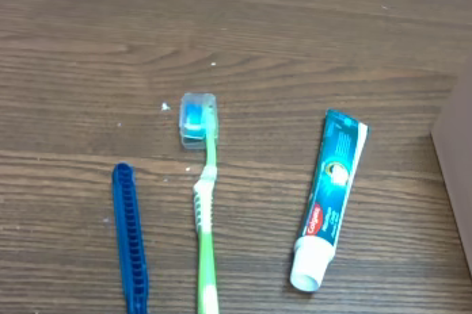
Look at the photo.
Prompt: From the camera's view, which of left or right makes the statement 'the teal toothpaste tube at (330, 196) lies to the ___ of the green toothbrush at (208, 264)' untrue?
A. right
B. left
Response: B. left

Prompt: If I drag the teal toothpaste tube at (330, 196) straight away from the blue razor at (133, 264), which way does it move in the image, left or right?
A. left
B. right
Response: B. right

Prompt: If the picture were reflected across its vertical centre line, is the green toothbrush at (208, 264) then to the left or right of the blue razor at (133, 264)?
A. right
B. left
Response: B. left

